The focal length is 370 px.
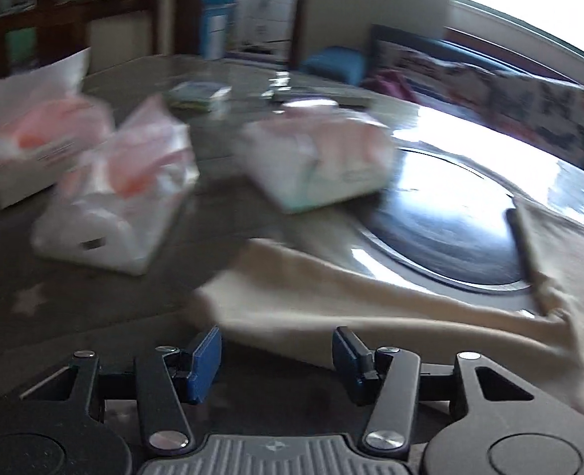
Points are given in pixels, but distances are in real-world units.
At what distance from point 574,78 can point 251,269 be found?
299.6 cm

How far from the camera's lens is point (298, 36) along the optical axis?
1909 millimetres

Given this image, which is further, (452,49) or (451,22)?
(451,22)

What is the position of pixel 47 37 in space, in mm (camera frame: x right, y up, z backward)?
(-1774, 1487, -1987)

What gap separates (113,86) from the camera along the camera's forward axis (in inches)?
19.86

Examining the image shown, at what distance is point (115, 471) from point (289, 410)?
12.5 cm

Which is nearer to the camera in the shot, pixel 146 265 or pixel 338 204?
pixel 146 265

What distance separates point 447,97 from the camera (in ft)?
5.356

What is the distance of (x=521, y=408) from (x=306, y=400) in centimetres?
12.0

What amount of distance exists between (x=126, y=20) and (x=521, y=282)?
2.590 m

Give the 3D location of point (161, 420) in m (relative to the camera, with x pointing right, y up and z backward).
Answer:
(-0.027, -0.038, -0.067)

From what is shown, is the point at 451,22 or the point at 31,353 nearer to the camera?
the point at 31,353

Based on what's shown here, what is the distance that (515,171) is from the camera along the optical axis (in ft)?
1.496

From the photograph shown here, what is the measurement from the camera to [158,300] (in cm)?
20.3

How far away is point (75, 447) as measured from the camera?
51mm

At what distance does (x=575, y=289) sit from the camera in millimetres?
255

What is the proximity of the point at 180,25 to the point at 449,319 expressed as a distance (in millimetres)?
2507

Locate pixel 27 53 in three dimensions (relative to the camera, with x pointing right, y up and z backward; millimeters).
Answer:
(-2643, 1891, -2686)

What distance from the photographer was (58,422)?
0.057 m

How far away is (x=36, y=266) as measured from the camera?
20.5 cm

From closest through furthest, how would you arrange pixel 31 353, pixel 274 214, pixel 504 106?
pixel 31 353 < pixel 274 214 < pixel 504 106

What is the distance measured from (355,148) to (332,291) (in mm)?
129

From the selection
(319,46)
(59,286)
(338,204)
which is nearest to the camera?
(59,286)
